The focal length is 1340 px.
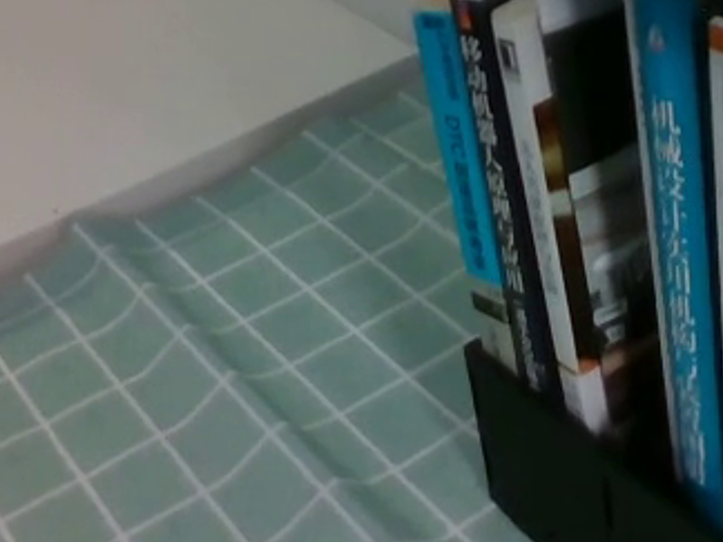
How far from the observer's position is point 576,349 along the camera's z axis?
47.5 centimetres

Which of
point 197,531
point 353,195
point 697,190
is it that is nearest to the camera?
point 697,190

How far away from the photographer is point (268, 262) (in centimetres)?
78.3

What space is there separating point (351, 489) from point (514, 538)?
0.287 feet

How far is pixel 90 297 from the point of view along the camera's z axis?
785 mm

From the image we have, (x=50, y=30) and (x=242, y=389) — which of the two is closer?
(x=242, y=389)

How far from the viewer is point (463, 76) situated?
454mm

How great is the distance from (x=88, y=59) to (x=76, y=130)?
10.2 cm

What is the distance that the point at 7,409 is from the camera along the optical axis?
2.366 ft

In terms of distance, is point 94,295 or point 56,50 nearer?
point 94,295

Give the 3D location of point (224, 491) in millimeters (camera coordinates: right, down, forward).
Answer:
(-64, 104, 641)

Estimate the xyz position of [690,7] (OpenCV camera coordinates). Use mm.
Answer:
(87, -70, 350)

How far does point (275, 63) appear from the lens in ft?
3.20

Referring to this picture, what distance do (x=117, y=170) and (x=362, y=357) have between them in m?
0.27

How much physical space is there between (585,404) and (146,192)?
46.5cm

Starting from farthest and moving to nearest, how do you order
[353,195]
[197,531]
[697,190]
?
1. [353,195]
2. [197,531]
3. [697,190]

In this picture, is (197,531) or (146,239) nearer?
(197,531)

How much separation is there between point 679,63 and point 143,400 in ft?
1.36

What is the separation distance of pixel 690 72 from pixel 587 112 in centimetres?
7.3

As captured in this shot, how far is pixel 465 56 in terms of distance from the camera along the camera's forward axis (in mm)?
447

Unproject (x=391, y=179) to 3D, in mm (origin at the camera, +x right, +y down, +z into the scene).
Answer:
(18, -57, 831)

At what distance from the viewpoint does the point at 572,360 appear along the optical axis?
480mm

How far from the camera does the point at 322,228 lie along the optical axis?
2.625 ft
